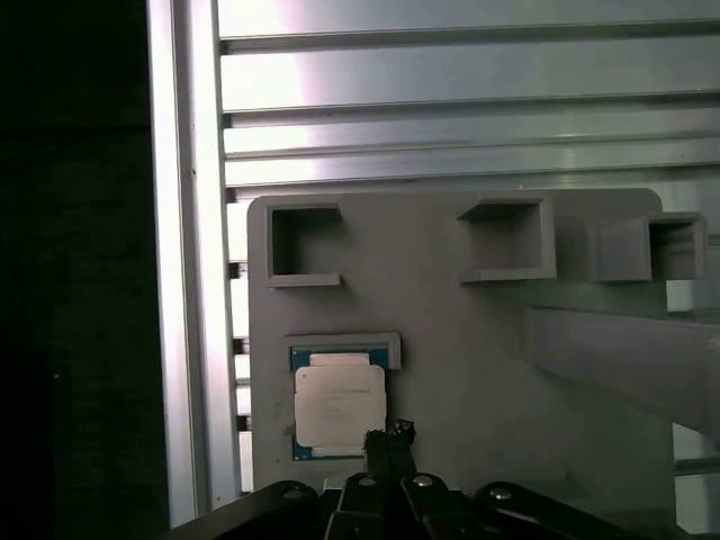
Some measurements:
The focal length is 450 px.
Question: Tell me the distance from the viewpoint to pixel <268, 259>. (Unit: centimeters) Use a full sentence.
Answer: The depth of pixel <268, 259> is 18.9 cm.

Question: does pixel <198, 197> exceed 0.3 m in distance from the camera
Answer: no

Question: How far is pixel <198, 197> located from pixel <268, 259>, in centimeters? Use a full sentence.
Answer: A string stretched from pixel <198, 197> to pixel <268, 259> would measure 7.4 cm.

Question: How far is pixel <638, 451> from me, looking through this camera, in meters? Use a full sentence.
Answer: The estimated depth of pixel <638, 451> from the camera is 0.231 m.

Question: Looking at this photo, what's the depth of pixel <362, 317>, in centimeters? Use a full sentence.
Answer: Pixel <362, 317> has a depth from the camera of 22.9 cm.

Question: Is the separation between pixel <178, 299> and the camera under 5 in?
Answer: no

